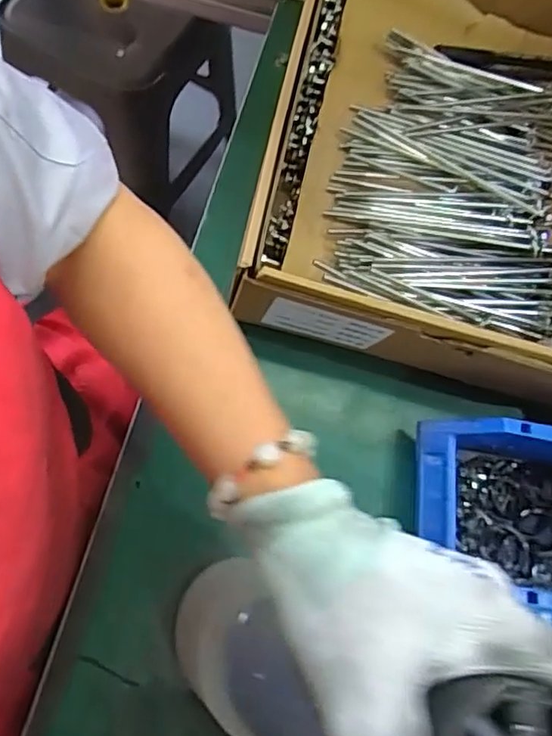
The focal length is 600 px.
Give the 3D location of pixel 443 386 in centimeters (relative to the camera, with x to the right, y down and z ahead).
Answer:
(12.4, 0.9, 49.5)

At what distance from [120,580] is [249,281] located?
223mm

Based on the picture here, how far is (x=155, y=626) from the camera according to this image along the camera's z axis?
42.0 centimetres

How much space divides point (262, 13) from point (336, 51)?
15.2 cm

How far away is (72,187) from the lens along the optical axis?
10.99 inches

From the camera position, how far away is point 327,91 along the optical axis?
0.483 m

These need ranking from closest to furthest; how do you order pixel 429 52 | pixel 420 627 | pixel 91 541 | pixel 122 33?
pixel 420 627 < pixel 91 541 < pixel 429 52 < pixel 122 33

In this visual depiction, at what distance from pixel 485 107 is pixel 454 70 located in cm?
4.0

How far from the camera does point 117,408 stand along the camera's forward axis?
18.73 inches

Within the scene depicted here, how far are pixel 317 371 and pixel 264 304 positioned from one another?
88 millimetres

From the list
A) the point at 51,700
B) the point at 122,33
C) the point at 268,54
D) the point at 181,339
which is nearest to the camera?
the point at 181,339

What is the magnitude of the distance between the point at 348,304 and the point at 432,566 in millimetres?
186

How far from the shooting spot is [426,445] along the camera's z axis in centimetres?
44.9

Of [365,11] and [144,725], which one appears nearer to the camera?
[144,725]

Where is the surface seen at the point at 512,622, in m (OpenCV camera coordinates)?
(0.078, 0.084, 0.237)

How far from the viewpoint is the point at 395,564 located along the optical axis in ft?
0.820

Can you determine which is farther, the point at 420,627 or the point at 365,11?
the point at 365,11

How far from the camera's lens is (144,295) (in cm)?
29.0

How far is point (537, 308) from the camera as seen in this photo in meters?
0.467

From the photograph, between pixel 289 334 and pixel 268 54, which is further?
pixel 268 54

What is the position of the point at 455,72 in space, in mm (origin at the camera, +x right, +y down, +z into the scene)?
(148, -249, 503)

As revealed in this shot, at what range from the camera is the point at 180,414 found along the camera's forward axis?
29.8 cm

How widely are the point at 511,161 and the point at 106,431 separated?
15.33 inches
